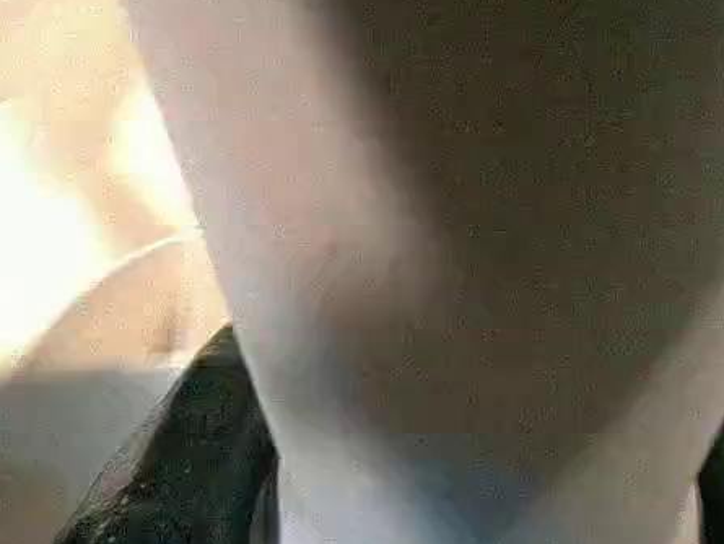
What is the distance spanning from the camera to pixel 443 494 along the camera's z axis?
0.059 meters

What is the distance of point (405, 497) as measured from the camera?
0.060 metres

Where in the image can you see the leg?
(498, 212)

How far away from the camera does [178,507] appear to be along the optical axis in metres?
0.067

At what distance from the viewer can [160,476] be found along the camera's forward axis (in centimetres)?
6.9

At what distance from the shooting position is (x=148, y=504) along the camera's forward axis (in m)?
0.066
